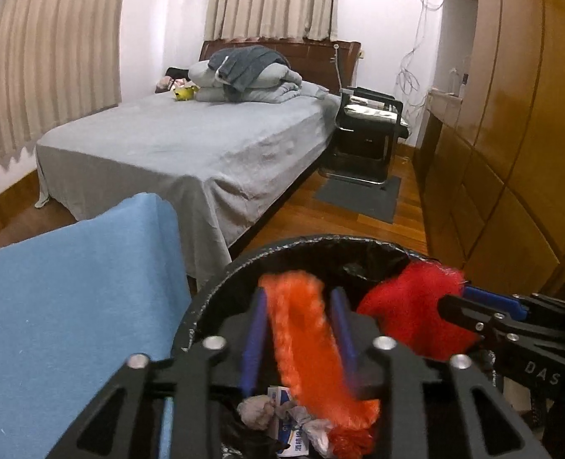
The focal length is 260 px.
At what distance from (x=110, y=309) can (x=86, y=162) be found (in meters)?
0.982

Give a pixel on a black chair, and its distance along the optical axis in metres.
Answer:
(365, 126), 1.447 metres

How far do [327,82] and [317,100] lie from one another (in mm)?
548

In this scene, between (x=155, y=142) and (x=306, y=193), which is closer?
(x=155, y=142)

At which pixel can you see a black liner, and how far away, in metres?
[222,277], 0.272 metres

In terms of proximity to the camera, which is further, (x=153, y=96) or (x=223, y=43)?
(x=223, y=43)

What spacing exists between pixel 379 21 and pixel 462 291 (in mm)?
2584

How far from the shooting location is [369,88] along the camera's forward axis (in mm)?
2072

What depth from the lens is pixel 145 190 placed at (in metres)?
0.747

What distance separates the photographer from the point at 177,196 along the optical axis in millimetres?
691

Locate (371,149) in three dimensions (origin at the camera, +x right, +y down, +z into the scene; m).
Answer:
(0.728, -0.666, 1.978)

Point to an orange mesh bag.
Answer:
(306, 348)

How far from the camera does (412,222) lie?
1.364 metres

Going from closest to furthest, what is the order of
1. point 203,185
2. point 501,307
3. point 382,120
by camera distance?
point 501,307 < point 203,185 < point 382,120

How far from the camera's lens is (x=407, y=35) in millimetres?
1632

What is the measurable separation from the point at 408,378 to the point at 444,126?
1.661 meters

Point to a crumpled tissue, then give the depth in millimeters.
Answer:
(256, 413), 242 millimeters

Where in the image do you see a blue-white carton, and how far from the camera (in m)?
(298,445), 0.239 m

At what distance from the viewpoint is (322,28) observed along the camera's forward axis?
1.851 meters

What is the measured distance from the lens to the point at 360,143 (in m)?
1.995

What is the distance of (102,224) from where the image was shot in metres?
0.353

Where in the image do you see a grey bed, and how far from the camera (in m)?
(193, 147), 0.763 m

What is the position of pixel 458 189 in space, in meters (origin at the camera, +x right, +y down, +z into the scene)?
(0.748, -0.176, 0.903)
